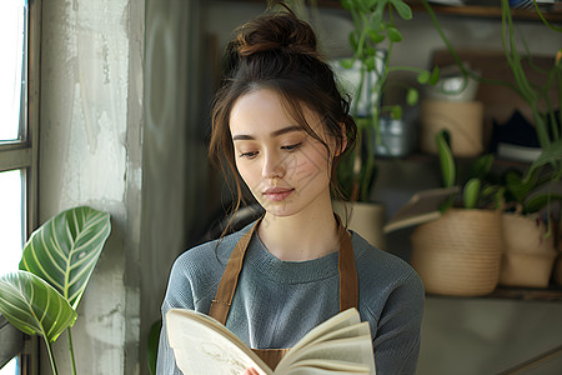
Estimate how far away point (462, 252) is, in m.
1.734
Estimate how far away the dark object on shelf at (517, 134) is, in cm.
193.6
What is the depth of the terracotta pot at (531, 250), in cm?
180.7
